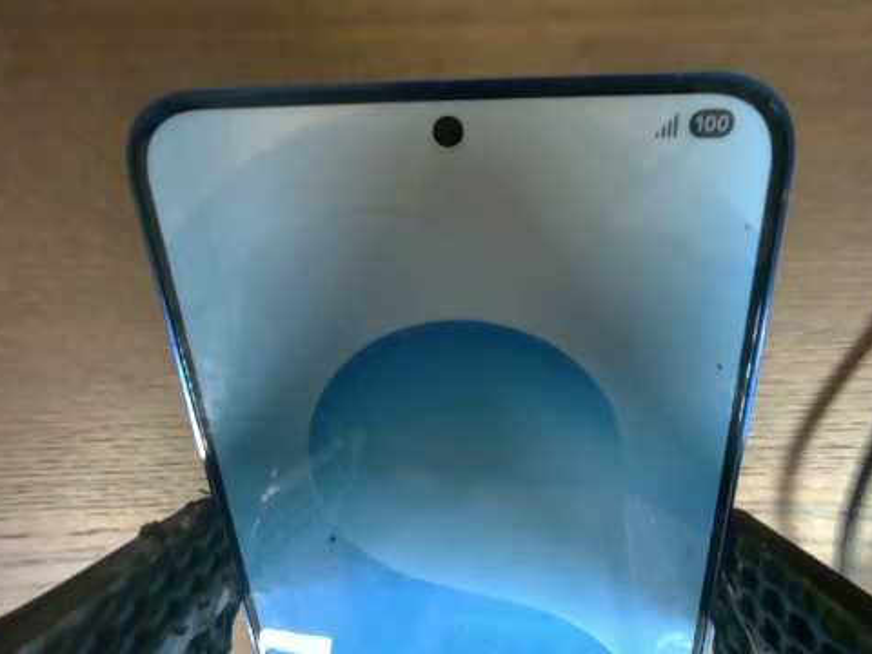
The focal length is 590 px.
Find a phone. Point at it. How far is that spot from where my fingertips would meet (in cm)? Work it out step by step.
Where the fingertips would meet: pixel (477, 536), depth ≈ 9.5 cm
Phone: pixel (465, 255), depth ≈ 7.1 cm
Ahead = object depth − fingertip depth = 7.1 − 9.5 = -2.4 cm
Right of the fingertips ≈ -0.1 cm
Down from the fingertips ≈ -4.2 cm
Total distance = √(ahead² + right² + down²) = √((-2.4)² + (-0.1)² + (-4.2)²) = 4.8 cm
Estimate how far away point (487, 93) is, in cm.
6.4
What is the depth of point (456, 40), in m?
0.148
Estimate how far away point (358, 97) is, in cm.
6.5
